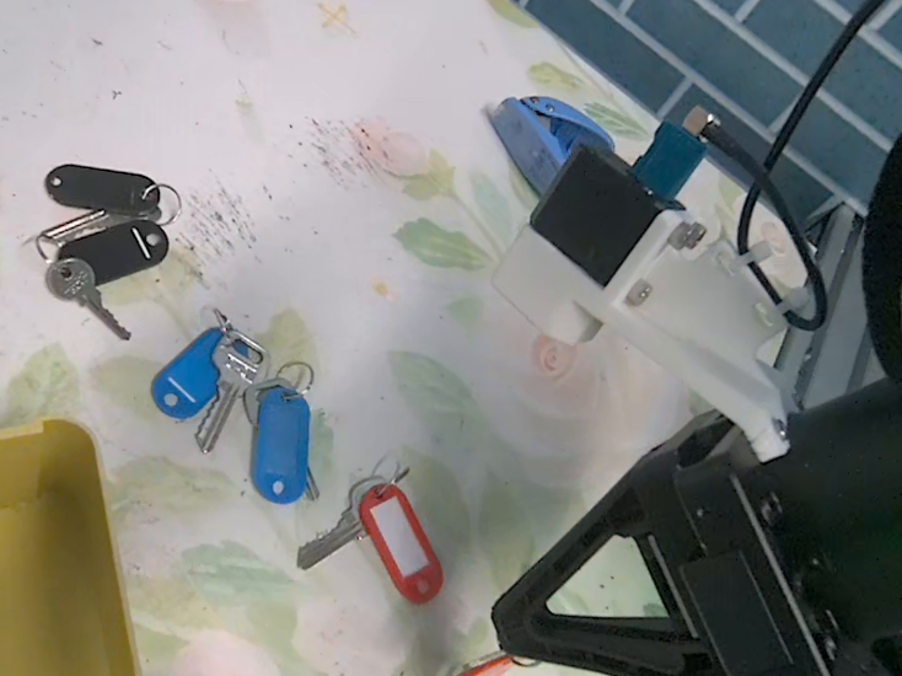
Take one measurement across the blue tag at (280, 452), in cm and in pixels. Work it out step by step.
True size ≈ 4.6 cm
Edges: (279, 503), (282, 386)
Apparent size = √((282 − 279)² + (503 − 386)²) = 117 px
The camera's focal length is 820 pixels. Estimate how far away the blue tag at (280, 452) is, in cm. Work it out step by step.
Depth = focal length × true size ÷ apparent size = 820 × 4.6 ÷ 117 = 32.2 cm
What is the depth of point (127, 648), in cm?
24.6
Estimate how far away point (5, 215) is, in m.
0.348
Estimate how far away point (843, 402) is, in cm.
21.4
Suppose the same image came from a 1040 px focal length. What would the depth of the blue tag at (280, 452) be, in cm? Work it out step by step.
Depth = focal length × true size ÷ apparent size = 1040 × 4.6 ÷ 117 = 40.9 cm
